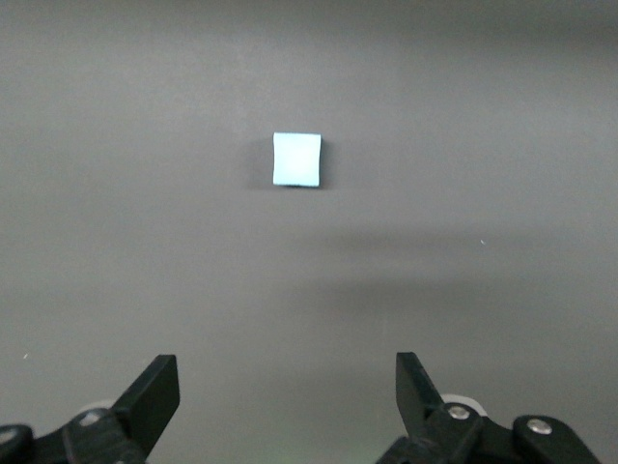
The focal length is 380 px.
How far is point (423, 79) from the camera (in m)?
0.496
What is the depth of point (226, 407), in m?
0.610
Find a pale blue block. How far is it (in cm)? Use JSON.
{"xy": [296, 150], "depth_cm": 45.9}
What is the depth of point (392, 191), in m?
0.529
